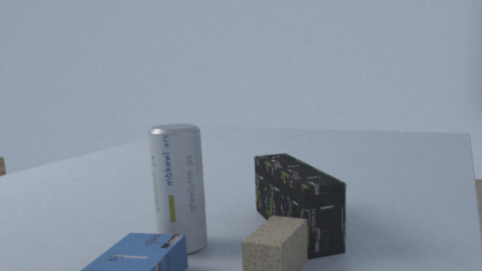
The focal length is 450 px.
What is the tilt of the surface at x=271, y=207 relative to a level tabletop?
about 90 degrees

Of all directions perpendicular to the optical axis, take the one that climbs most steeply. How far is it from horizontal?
about 81 degrees

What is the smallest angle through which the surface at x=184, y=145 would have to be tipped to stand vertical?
about 0 degrees

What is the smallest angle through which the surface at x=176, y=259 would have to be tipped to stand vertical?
about 0 degrees

